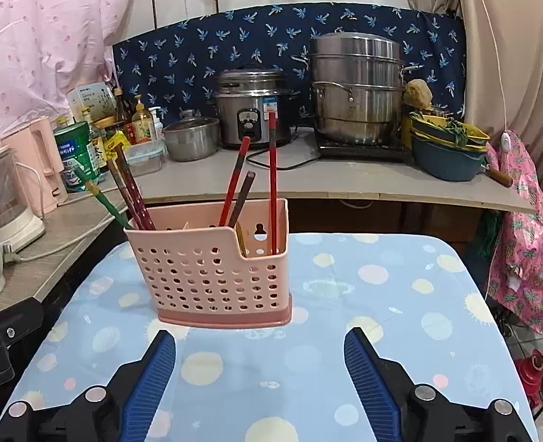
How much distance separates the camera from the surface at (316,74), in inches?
Its depth is about 30 inches.
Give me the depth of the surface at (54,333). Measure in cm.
I'd say 34 centimetres.
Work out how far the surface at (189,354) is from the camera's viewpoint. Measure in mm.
Approximately 317 millimetres.
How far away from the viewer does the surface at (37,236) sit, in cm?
It's 48 centimetres away.
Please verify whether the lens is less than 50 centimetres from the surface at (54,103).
No
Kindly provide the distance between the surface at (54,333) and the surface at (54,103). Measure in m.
Roughly 0.84 metres in a straight line.
